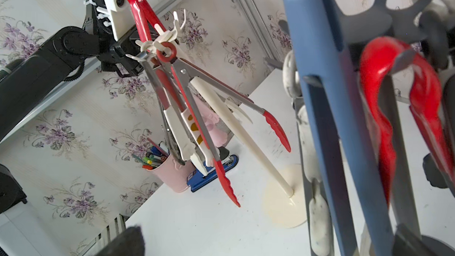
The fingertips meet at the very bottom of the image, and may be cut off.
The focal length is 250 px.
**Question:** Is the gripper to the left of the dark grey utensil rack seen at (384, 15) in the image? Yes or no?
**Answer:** Yes

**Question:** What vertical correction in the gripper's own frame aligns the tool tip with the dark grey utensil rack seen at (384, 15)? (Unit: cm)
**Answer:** 6.8 cm up

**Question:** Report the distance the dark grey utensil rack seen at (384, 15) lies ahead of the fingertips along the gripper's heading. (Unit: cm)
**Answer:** Approximately 6.5 cm

